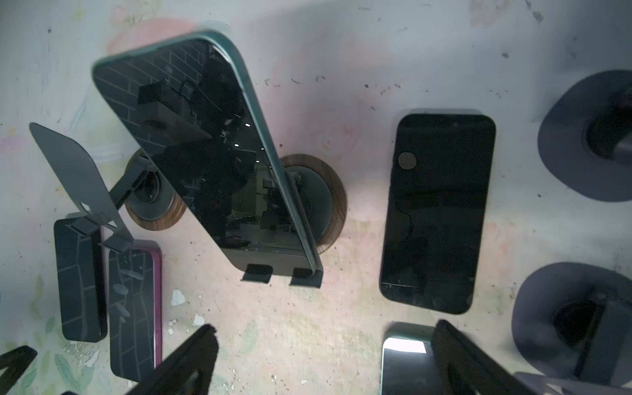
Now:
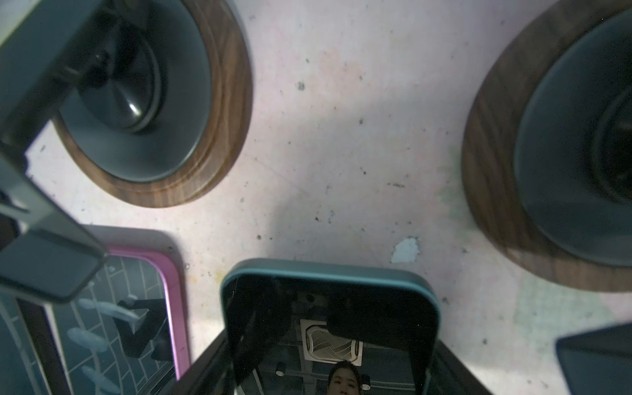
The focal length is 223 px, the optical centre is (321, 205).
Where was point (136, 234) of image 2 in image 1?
[146, 242]
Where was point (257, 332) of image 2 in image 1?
moved
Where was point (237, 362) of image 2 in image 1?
on the gripper
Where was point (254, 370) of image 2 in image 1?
moved
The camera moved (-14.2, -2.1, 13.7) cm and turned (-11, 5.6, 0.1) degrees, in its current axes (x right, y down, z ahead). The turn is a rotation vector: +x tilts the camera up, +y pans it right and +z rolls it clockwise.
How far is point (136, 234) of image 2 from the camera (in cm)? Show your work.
Match in image 1: (146, 242)
Lens distortion: small
With the camera's turn undone = (146, 242) rotated by (11, -5.6, -0.1) degrees = (111, 200)
Shift in y = 200 − 234 = -34 px
Pixels from centre = 200 − 205 = -5 px
Depth = (focal length × move down − pixels from centre × move ahead) ÷ shift = (223 × (-2.1) − (-5) × 13.7) ÷ (-34) = (-468.3 − (-68.5)) ÷ (-34) = -399.8 ÷ (-34) = 11.8 cm
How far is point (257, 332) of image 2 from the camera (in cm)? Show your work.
Match in image 1: it moved, so can't triangulate
Depth ≈ 7.8 cm
